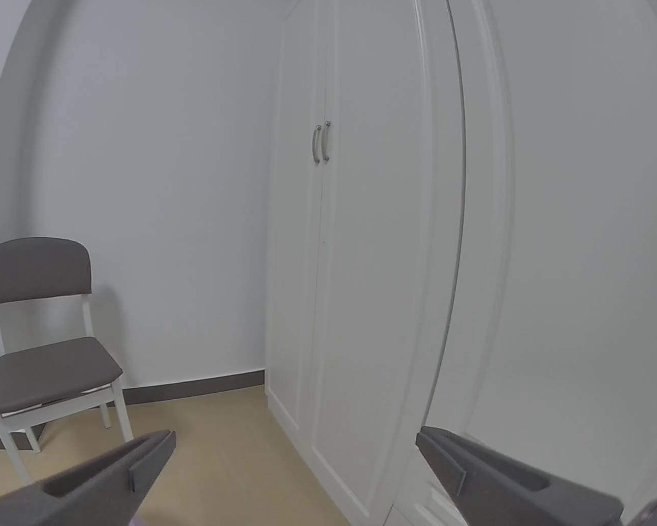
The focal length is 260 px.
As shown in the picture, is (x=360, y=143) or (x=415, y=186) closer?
(x=415, y=186)

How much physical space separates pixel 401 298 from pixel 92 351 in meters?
0.873

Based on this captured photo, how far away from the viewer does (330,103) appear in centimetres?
66.0

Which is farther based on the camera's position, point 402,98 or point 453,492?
point 402,98

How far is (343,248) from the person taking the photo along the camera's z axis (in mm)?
620

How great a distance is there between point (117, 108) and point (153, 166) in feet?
1.024

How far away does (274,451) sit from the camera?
2.691 ft

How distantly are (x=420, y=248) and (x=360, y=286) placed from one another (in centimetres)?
17.2

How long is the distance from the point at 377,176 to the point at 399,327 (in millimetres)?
297

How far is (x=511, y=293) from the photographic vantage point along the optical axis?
31.0 centimetres

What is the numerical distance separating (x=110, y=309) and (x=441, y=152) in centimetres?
123.8

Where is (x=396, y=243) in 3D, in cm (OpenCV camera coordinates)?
(12.5, -3.6, 48.3)

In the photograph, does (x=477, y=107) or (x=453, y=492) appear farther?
(x=477, y=107)

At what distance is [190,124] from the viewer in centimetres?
99.6

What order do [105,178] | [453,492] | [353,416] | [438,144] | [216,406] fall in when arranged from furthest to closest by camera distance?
[216,406] > [105,178] > [353,416] > [438,144] > [453,492]

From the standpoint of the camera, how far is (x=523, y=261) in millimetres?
300

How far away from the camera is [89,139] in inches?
30.06

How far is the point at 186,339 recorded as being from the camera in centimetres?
106.1

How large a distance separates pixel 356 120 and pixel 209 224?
0.793 m

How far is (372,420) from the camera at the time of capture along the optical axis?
0.510 metres

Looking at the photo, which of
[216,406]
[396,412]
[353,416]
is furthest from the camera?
[216,406]

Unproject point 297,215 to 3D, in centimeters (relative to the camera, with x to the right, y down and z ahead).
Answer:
(-9.4, -14.8, 81.5)

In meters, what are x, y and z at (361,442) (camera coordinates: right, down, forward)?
(0.089, 0.416, 0.531)
